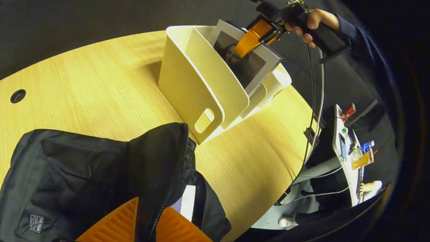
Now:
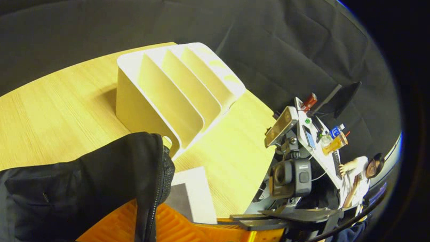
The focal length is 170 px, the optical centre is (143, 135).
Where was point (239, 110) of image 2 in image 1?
[282, 103]
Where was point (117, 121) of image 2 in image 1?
[157, 90]
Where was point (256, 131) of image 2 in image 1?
[295, 127]
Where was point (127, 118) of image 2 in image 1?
[169, 87]
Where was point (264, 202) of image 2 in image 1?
[284, 208]
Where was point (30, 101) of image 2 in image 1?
[72, 66]
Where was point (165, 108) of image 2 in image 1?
[209, 84]
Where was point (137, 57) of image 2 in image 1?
[186, 30]
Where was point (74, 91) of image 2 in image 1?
[119, 60]
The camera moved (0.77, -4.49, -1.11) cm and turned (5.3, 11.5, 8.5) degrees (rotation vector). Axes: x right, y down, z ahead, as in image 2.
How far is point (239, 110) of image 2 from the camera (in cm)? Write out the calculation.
In image 1: (282, 103)
Lens distortion: too large to triangulate
Depth by eye ~ 62.0 cm
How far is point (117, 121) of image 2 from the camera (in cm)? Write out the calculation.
In image 1: (157, 90)
Lens distortion: too large to triangulate
Depth by eye ~ 47.2 cm
